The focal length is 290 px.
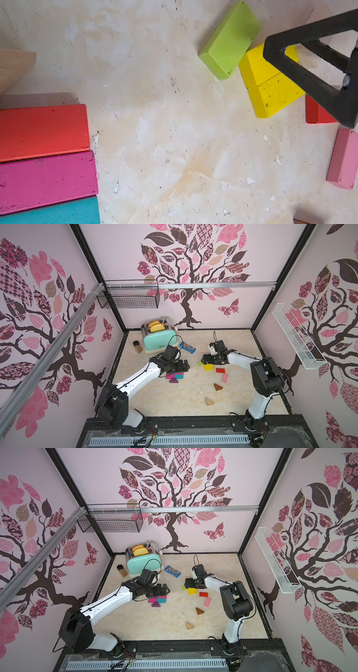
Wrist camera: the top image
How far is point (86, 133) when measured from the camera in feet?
0.609

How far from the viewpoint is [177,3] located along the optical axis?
244 millimetres

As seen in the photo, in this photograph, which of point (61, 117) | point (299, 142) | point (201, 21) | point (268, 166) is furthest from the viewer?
point (299, 142)

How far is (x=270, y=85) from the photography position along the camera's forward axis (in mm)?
271

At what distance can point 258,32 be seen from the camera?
0.945ft

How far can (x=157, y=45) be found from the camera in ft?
0.764

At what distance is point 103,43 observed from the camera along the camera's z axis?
0.692ft

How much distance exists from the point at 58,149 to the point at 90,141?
2.8cm

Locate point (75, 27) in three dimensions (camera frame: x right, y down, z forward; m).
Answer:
(-0.072, -0.054, 0.202)

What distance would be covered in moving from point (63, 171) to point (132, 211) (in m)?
0.065

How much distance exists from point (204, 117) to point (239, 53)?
0.059 m

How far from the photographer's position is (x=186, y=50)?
24.6 centimetres

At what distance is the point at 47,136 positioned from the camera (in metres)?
0.173

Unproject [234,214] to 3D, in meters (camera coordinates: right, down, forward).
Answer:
(0.051, 0.090, 0.262)

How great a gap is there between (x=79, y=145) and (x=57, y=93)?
0.037 m

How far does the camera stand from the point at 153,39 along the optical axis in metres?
0.232

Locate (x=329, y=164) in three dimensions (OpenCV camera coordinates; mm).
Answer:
(171, 58, 334)

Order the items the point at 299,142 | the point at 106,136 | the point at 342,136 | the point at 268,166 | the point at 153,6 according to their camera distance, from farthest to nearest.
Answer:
1. the point at 342,136
2. the point at 299,142
3. the point at 268,166
4. the point at 153,6
5. the point at 106,136

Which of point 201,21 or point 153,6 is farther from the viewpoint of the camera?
point 201,21

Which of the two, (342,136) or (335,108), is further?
(342,136)

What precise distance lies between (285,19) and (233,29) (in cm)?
8.4

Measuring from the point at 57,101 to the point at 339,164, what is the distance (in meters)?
0.299

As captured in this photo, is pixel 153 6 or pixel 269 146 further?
pixel 269 146
